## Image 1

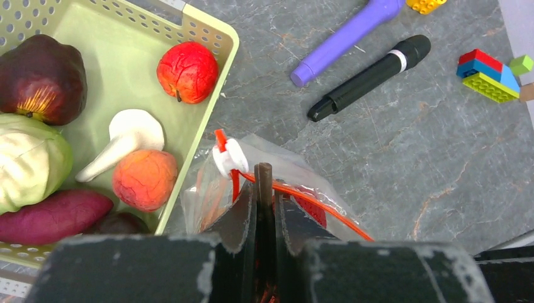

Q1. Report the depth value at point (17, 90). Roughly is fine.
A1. 24cm

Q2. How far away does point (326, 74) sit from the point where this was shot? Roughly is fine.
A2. 41cm

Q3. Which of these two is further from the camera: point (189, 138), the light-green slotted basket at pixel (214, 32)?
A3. point (189, 138)

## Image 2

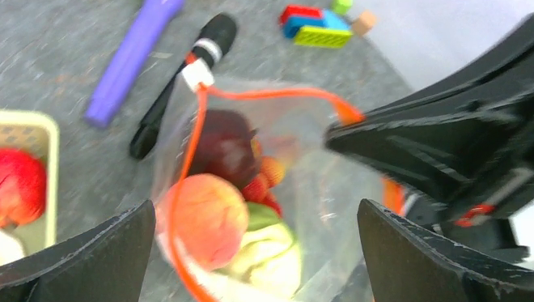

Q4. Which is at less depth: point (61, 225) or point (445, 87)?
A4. point (445, 87)

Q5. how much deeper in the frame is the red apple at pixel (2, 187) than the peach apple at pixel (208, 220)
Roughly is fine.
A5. 4cm

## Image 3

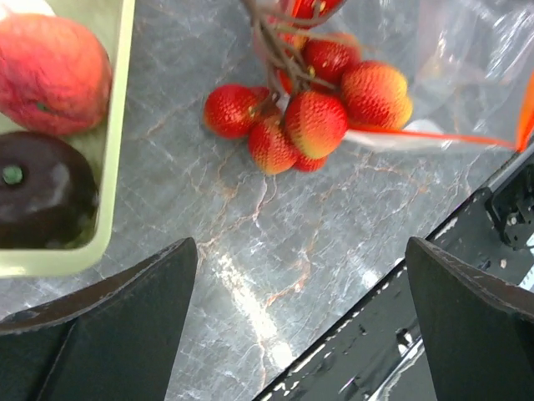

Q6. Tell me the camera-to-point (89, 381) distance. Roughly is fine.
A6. 8cm

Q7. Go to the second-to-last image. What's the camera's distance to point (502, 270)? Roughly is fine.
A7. 8cm

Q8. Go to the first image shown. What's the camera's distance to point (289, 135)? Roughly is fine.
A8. 38cm

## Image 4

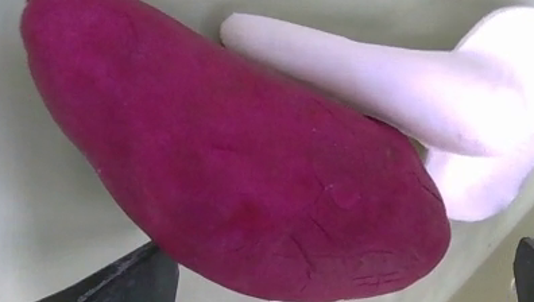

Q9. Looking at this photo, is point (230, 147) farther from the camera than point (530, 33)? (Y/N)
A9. N

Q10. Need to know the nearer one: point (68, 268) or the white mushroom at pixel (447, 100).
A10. the white mushroom at pixel (447, 100)

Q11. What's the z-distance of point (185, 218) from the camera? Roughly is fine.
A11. 11cm

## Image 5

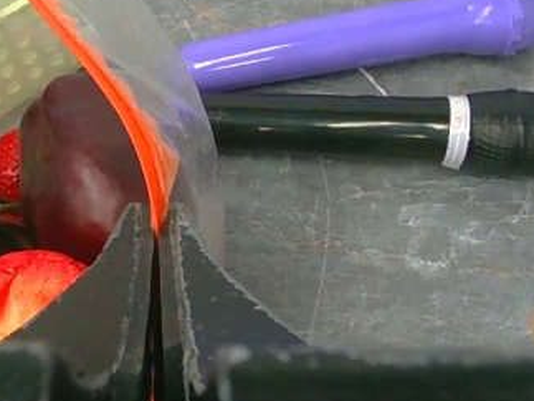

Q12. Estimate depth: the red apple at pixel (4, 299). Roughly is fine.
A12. 19cm

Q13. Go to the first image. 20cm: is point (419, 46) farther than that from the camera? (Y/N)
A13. Y

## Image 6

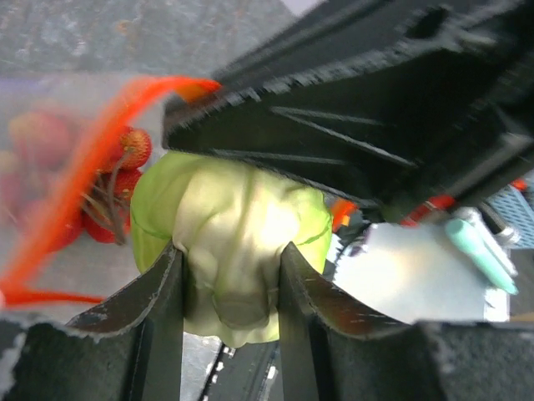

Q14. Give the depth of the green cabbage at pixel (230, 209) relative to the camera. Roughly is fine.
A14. 12cm

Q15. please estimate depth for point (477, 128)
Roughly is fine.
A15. 10cm

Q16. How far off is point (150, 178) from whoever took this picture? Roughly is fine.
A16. 14cm

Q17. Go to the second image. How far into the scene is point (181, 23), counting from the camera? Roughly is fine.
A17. 49cm

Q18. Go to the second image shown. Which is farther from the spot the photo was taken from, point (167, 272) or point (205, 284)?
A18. point (167, 272)

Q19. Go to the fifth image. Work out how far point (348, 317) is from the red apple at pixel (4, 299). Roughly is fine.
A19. 21cm

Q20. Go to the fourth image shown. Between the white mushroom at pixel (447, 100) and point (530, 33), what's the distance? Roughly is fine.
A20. 4cm

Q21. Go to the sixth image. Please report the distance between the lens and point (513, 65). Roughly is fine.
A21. 9cm

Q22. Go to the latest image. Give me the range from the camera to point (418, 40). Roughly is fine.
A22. 9cm

